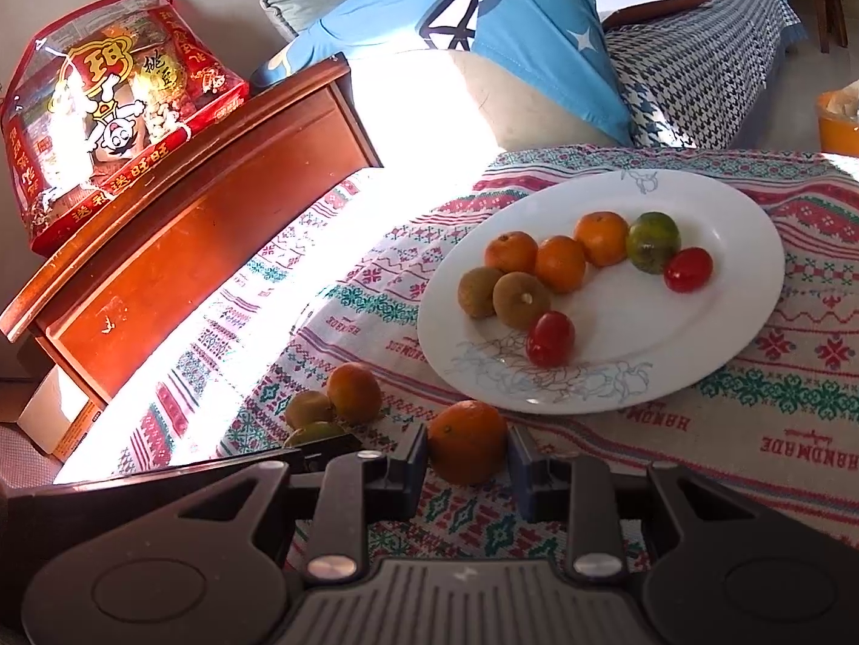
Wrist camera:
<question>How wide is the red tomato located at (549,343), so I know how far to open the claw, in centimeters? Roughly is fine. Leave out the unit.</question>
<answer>2</answer>
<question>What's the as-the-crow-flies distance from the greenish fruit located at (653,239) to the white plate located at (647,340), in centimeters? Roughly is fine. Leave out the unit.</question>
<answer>5</answer>
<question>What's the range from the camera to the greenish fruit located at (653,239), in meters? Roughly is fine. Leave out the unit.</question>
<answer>0.21</answer>
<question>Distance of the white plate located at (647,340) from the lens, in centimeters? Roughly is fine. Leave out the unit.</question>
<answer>19</answer>
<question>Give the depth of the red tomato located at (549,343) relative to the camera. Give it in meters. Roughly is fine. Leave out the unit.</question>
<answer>0.19</answer>
